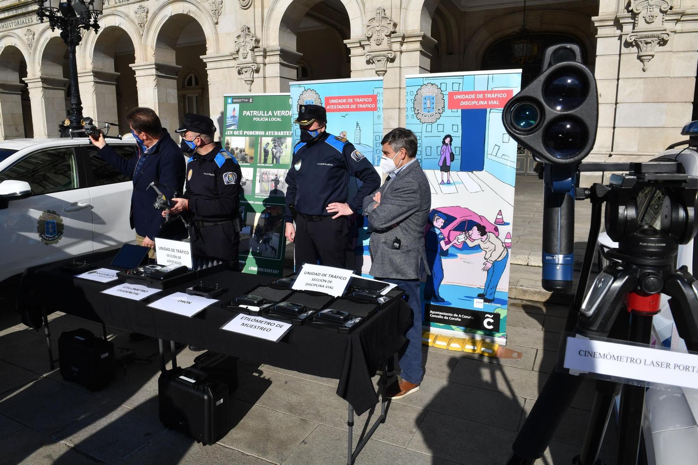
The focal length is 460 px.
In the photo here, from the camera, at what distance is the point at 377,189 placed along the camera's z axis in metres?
3.70

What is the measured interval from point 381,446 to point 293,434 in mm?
528

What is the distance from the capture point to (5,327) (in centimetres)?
441

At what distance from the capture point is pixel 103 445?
2.64 metres

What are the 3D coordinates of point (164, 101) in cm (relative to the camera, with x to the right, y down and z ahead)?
(-501, -356, 1255)

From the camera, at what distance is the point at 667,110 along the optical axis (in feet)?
27.4

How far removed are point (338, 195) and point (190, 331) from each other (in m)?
1.69

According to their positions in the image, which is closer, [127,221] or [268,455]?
[268,455]

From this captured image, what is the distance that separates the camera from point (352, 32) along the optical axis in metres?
9.76

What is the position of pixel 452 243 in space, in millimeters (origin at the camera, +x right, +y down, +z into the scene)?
(895, 96, 3984)

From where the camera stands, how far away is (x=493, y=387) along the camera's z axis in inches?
131

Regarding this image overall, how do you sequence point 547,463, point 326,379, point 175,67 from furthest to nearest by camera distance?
point 175,67 → point 326,379 → point 547,463

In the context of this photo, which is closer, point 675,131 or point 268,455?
point 268,455

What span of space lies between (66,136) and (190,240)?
19.6 ft

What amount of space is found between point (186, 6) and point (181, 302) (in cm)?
1121

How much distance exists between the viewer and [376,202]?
313 centimetres

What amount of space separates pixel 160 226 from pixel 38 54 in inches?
604

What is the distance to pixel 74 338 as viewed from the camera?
3.28 metres

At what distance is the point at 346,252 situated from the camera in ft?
12.8

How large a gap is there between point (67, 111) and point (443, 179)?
17.8m

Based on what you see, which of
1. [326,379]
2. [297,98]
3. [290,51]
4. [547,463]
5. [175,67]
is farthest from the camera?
[175,67]

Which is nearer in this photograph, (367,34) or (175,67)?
(367,34)

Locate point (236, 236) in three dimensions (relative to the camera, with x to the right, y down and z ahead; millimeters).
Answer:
(-975, 33, 3992)
